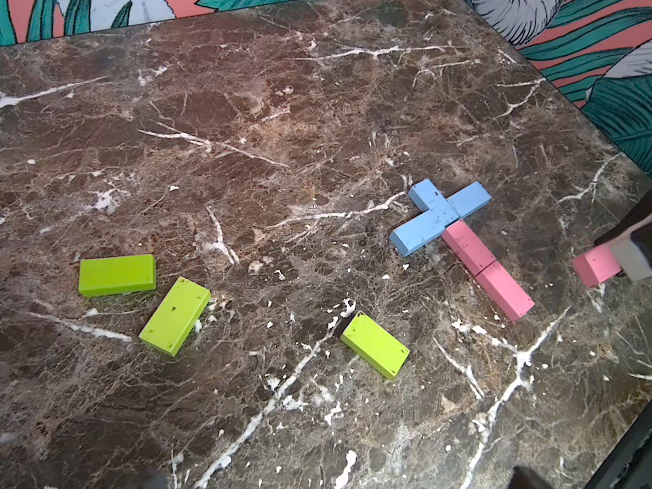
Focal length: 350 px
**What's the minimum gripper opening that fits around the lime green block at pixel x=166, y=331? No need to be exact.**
0.03 meters

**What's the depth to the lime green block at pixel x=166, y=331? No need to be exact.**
0.30 meters

